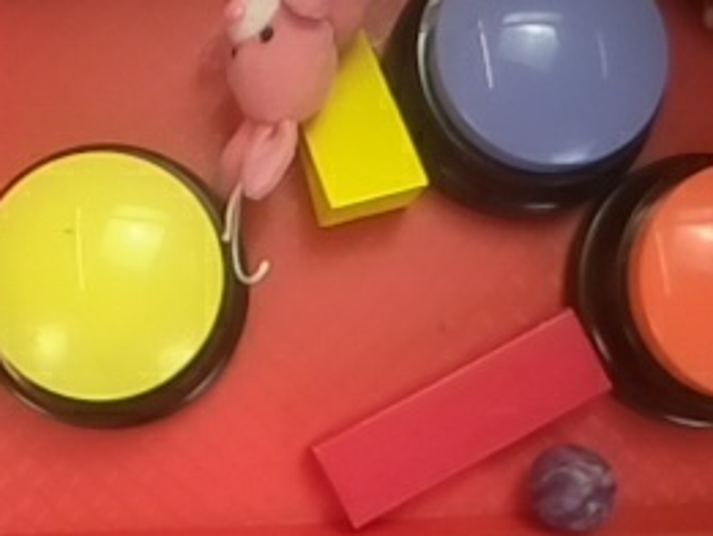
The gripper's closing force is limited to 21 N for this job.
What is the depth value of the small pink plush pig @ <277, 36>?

Looks like 269mm.

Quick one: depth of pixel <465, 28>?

Roughly 281mm.

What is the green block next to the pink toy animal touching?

That block is yellow, not green.

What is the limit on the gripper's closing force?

The closing force is limited to 21 N.

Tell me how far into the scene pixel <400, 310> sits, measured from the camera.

Around 297mm.

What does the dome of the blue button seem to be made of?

Smooth, glossy plastic

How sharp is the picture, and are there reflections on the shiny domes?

The picture is somewhat soft and blurry, with bright light reflections on the domes.

